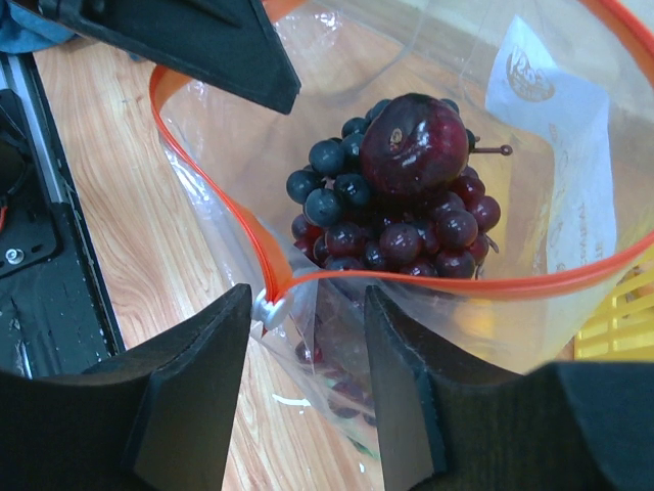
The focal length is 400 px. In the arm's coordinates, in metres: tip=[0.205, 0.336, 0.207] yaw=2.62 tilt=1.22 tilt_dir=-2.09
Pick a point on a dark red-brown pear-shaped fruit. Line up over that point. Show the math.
Dark red-brown pear-shaped fruit: at (414, 147)
Spot straight below the gripper: (315, 345)
Gap right in the picture ≈ 0.045 m
Gap up in the picture ≈ 0.064 m
Picture right, in the arm's axes = (cos(yaw), sin(yaw)) = (cos(2.62), sin(2.62)) = (-0.867, 0.498)
Picture up, in the arm's axes = (-sin(yaw), cos(yaw)) = (-0.498, -0.867)
Move = gap right × picture right + gap up × picture up = 0.045 × (-0.867, 0.498) + 0.064 × (-0.498, -0.867) = (-0.071, -0.033) m
New position = tip + move = (0.205, 0.336) + (-0.071, -0.033) = (0.134, 0.303) m
Length of the move = √((-0.071)² + (-0.033)²) = 0.078 m
Lined up before moving (within 0.02 m)? 0.078 ≥ 0.02, so no
